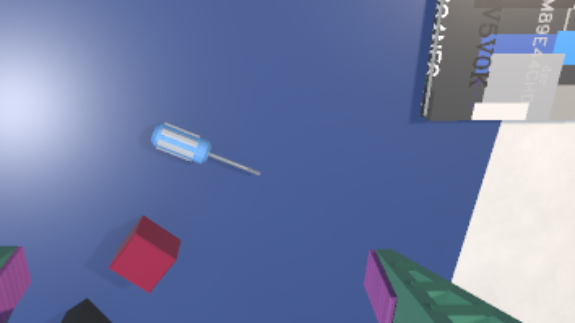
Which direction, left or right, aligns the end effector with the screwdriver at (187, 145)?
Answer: Going by the photo, left.
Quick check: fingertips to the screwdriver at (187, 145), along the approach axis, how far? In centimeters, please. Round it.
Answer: That'd be 22 centimeters.
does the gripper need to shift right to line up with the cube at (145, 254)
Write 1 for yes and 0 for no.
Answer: 0
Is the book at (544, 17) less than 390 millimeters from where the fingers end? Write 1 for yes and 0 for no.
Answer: 1
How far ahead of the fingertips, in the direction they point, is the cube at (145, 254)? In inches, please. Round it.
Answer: 8 inches from the fingertips.
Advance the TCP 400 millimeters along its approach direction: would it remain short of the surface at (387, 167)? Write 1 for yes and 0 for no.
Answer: 0
